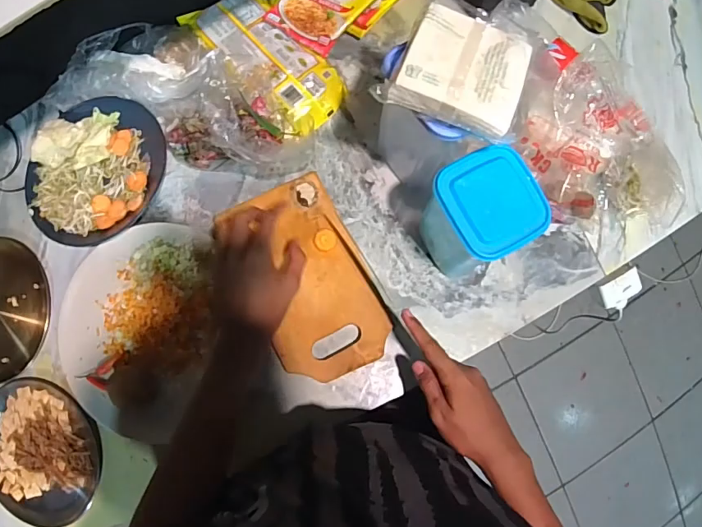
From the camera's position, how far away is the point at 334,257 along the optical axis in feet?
1.913

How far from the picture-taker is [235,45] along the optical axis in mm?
596

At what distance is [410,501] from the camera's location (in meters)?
0.320

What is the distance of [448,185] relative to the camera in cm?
46.3

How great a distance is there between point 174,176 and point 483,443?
47.7 centimetres

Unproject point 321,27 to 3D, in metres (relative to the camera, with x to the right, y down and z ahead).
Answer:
(-0.034, -0.299, 0.590)

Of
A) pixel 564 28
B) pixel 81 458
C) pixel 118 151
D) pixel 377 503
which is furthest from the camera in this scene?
pixel 564 28

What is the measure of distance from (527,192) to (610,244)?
241 millimetres

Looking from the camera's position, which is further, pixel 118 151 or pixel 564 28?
pixel 564 28

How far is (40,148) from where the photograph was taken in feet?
1.790

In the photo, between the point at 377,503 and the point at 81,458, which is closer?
the point at 377,503

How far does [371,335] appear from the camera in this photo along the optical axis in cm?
57.1

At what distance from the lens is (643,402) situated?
149.7 centimetres

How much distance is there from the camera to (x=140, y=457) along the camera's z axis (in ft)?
1.763

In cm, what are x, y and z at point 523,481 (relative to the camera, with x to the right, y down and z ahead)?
(16.8, 20.5, 43.2)

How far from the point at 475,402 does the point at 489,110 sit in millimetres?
270

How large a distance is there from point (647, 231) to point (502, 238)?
13.19 inches

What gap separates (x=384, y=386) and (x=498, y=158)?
289 millimetres

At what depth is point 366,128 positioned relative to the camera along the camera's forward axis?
633mm

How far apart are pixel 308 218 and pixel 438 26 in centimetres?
27.1

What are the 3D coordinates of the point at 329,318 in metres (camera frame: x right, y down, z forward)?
(-0.025, 0.062, 0.577)

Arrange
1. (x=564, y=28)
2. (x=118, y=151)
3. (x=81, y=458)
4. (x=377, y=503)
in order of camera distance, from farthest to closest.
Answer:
(x=564, y=28) → (x=118, y=151) → (x=81, y=458) → (x=377, y=503)

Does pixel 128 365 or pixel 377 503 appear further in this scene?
pixel 128 365
